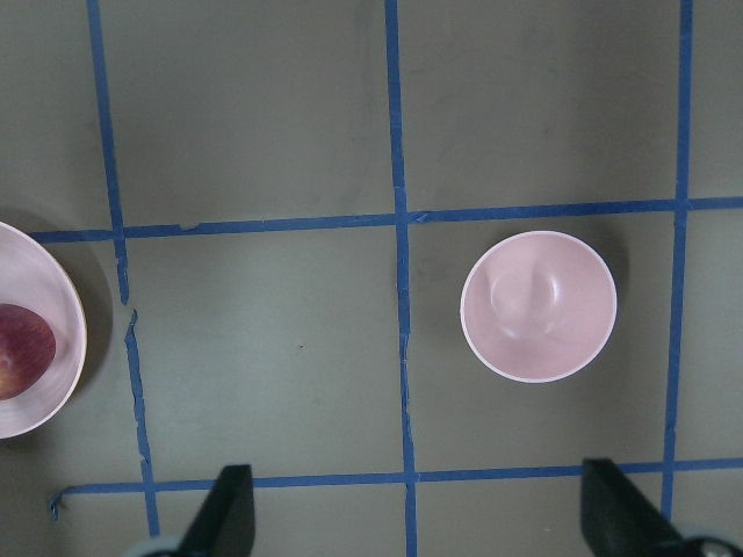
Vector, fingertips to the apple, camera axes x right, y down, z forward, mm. (-289, -12, 270)
